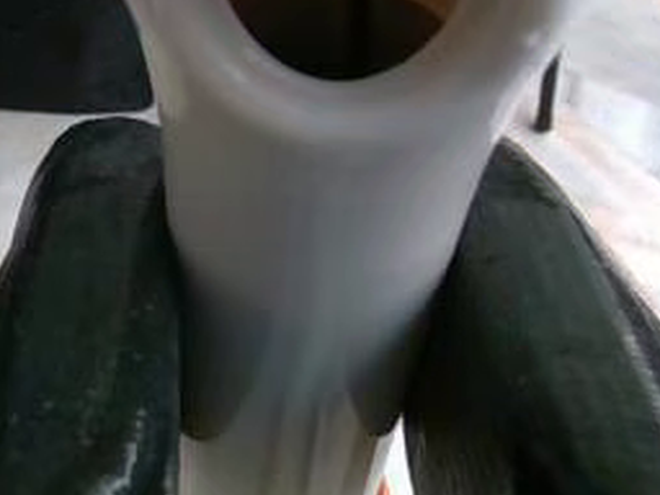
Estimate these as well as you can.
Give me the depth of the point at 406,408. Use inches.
3.6 in.
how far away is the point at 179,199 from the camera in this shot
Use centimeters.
7.0 cm.
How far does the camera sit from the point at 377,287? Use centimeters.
7.1 cm.
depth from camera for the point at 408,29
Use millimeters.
65 mm.
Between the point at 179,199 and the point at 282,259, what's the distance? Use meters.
0.008 m.
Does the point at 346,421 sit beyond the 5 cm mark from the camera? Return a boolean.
True
